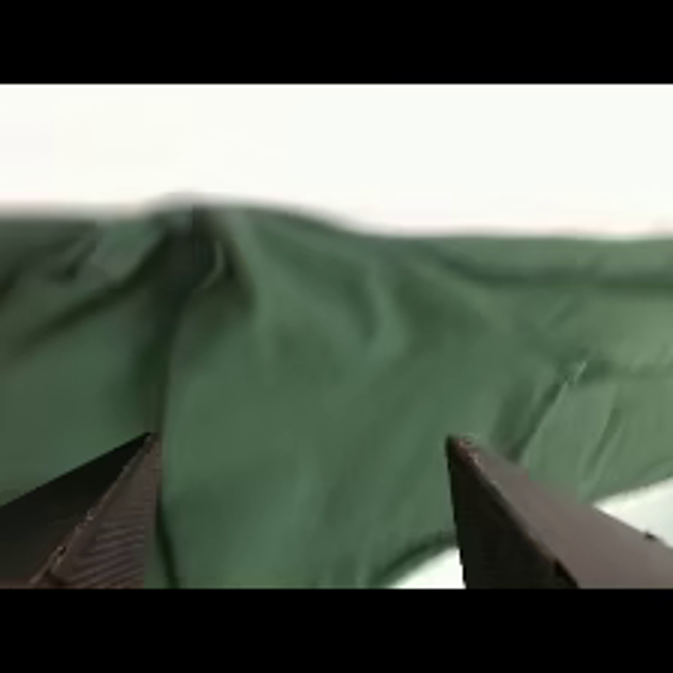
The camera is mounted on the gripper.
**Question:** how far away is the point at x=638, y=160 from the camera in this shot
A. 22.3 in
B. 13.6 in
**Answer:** B

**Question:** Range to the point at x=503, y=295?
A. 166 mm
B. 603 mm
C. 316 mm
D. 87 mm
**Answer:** C

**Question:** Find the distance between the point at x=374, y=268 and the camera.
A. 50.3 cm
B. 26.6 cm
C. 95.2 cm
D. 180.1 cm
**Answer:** B

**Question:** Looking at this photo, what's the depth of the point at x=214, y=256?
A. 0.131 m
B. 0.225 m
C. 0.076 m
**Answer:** B

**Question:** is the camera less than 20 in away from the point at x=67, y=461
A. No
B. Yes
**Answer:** B

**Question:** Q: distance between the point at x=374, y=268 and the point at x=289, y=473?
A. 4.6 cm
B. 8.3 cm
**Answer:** B

